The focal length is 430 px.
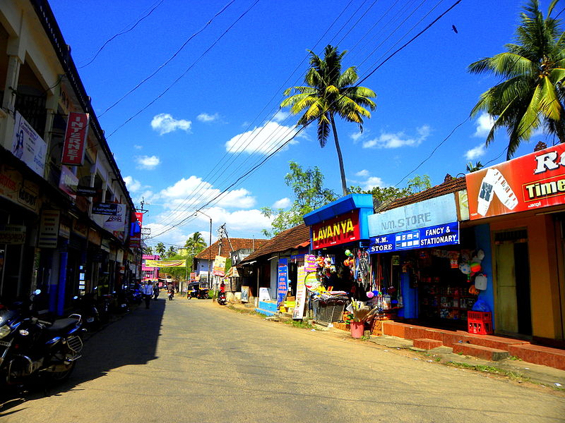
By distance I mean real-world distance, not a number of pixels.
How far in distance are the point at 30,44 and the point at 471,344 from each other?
1381 cm

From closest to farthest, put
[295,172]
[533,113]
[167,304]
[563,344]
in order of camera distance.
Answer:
[563,344], [533,113], [167,304], [295,172]

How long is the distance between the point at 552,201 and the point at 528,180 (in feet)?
2.49

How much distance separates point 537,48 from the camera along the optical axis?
21.4 metres

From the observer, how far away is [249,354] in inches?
394

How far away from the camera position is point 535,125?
20.6m

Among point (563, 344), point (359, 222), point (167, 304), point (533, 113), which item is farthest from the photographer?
point (167, 304)

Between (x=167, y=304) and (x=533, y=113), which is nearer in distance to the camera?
(x=533, y=113)

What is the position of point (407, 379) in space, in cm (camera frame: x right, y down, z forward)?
(225, 302, 774)

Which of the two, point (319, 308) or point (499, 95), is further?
point (499, 95)

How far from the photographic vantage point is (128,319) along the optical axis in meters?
20.0

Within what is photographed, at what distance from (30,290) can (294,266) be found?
14211 millimetres

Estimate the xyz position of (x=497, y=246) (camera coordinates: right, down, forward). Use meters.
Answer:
(5.67, 0.92, 11.40)

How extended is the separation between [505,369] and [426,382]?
7.77 ft

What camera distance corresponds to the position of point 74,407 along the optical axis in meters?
5.55

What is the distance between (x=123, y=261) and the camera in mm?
41906

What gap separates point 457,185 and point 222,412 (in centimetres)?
1073

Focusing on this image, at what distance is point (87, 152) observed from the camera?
61.5 feet

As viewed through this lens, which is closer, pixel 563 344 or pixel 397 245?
pixel 563 344

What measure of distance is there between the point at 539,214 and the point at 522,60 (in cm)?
1435

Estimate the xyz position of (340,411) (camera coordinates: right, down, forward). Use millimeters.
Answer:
(737, 2564, 5531)

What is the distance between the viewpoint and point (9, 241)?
10812 mm

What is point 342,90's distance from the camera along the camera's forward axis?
91.7ft
